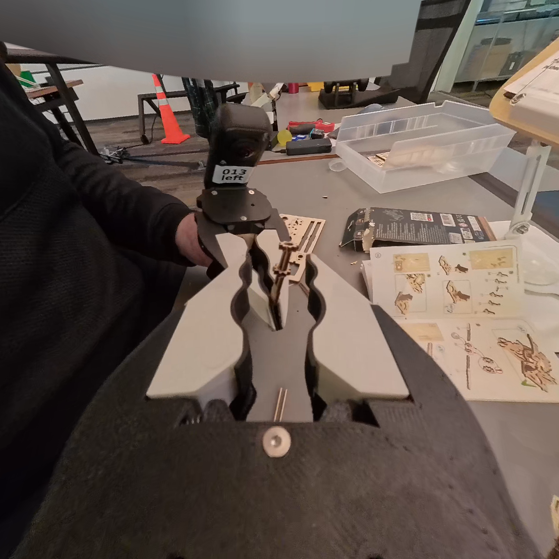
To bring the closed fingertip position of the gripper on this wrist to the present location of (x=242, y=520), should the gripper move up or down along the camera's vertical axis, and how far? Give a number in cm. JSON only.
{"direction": "down", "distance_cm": 5.5}

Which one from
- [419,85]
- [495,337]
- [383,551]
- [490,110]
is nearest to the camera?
[383,551]

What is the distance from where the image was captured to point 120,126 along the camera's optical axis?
4.05m

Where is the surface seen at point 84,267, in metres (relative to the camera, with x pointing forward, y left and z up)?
(0.230, 0.191, 0.012)

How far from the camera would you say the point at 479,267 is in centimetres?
27.3

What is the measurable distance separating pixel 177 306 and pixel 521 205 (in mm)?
493

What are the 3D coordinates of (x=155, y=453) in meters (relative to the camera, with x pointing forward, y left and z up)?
(0.047, 0.025, -0.035)

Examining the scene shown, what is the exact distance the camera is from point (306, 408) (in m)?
0.22

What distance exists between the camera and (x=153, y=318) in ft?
1.02

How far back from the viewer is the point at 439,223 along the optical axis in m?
0.36

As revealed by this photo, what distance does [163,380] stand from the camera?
0.214 feet

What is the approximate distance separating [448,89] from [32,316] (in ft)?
18.93

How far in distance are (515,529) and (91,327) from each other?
0.29 m

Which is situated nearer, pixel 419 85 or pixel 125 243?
pixel 125 243

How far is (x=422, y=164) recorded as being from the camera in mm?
459

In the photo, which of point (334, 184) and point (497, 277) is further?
point (334, 184)

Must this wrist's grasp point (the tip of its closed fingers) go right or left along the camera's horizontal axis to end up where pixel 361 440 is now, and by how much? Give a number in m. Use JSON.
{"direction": "right", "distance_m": 0.017}

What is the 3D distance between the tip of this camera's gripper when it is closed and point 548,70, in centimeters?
38.7

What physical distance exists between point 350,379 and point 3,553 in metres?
0.32

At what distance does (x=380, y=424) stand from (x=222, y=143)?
0.21m

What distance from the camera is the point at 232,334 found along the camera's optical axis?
80 mm

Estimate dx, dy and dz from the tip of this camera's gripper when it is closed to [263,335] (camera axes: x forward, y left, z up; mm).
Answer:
(127, 19, -82)

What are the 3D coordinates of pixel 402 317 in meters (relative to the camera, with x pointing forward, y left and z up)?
(0.278, -0.146, -0.045)

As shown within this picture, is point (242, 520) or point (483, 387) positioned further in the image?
point (483, 387)

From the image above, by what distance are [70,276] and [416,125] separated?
2.548 feet

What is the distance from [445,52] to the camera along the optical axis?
1.12 metres

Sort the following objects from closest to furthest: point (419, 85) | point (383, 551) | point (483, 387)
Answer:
point (383, 551) < point (483, 387) < point (419, 85)
